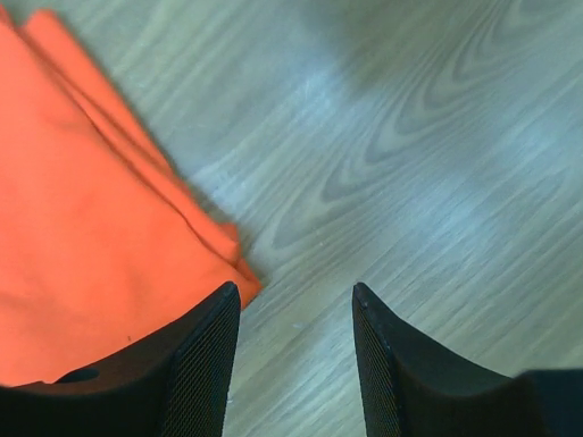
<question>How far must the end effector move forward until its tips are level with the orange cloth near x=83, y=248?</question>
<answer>Roughly 0.047 m</answer>
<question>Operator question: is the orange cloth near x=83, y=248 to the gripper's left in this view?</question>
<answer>Yes</answer>
